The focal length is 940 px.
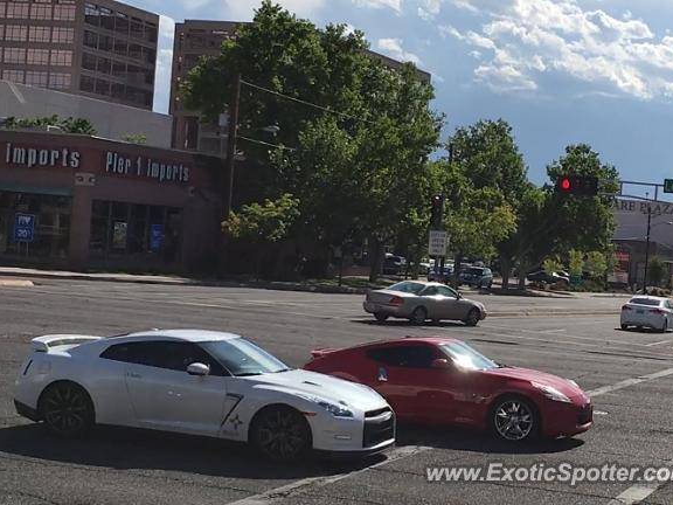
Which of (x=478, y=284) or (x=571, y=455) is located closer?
(x=571, y=455)

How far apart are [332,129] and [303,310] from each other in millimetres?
25616

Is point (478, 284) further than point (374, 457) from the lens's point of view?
Yes

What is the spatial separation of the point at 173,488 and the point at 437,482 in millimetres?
2493

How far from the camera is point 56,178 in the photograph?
48135 millimetres

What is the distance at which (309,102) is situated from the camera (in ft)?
196

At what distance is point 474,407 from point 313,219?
4464 centimetres

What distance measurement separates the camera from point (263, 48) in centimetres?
5892

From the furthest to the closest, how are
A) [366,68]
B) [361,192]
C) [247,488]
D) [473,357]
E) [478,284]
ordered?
[478,284] > [366,68] > [361,192] > [473,357] > [247,488]

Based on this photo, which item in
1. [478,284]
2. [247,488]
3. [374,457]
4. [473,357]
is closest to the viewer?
[247,488]

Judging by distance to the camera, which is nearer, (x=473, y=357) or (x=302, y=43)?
(x=473, y=357)

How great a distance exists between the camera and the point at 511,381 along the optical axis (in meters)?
11.4

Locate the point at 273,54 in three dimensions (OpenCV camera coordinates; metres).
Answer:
(-3.91, -12.38, 58.89)

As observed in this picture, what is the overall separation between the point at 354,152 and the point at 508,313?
60.9ft

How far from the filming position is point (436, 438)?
11325 mm

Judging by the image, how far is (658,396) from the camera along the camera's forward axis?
1608cm

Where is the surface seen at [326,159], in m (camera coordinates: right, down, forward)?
(-0.59, -5.47, 55.53)

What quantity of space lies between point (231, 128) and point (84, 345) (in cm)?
4042

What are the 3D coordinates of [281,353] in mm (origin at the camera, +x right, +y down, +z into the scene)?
(-1089, 1984, 18496)

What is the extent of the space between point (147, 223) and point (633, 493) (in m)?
45.8

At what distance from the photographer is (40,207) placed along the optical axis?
48725 mm

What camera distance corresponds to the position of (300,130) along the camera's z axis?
58.8 m

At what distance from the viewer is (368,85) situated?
69509 mm
